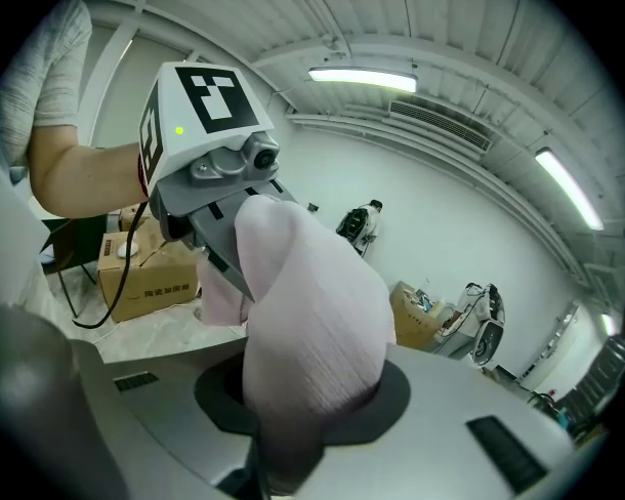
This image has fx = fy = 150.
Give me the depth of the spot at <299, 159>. The depth at the spot at <299, 159> is 2.94 metres.
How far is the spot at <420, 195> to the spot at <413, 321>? The distance from the spot at <420, 195> to the spot at <413, 321> is 1.84 metres.
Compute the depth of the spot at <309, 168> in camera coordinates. The distance between the camera and the spot at <309, 168> comes out to 2.86 metres.
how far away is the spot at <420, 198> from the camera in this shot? Seen from the camera, the spot at <420, 198> lies at a depth of 2.09 metres.
